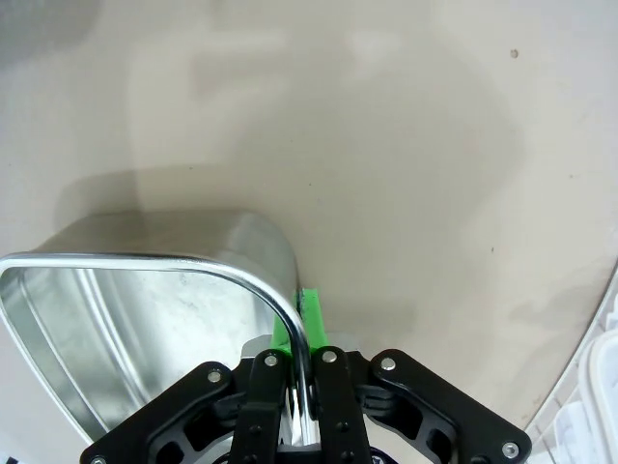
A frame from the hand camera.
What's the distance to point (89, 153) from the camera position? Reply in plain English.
The range from the camera to point (89, 153) is 12.5 cm.
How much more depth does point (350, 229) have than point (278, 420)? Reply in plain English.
The depth of point (350, 229) exceeds that of point (278, 420) by 5.6 cm.
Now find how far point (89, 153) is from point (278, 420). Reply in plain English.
The 3D distance between point (278, 420) and point (89, 153) comes to 12.8 cm.
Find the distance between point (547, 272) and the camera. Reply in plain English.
Relative to the camera, point (547, 272) sits at a depth of 14.3 cm.
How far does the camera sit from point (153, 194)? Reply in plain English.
The z-distance from the camera to point (153, 194) is 13.2 cm.
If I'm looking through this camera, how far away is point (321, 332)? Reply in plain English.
The camera sees point (321, 332) at a depth of 12.0 cm.
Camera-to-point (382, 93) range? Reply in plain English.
Relative to the camera, point (382, 93) sits at a depth of 11.4 cm.
